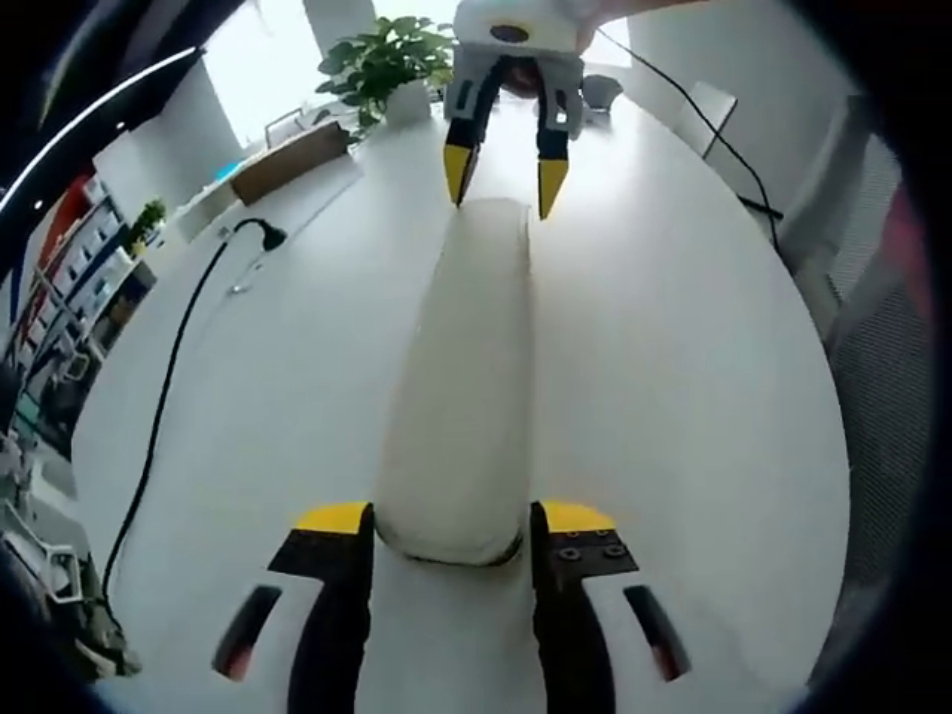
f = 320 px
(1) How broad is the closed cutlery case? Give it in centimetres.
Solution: 5.8 centimeters
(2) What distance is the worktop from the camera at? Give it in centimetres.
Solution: 14.6 centimeters
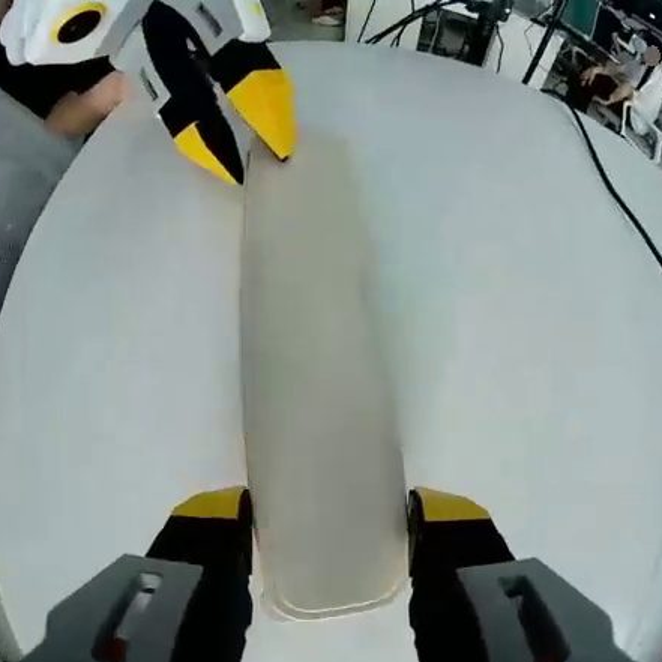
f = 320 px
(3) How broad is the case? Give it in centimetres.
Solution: 5.7 centimeters
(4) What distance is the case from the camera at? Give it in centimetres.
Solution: 12.1 centimeters
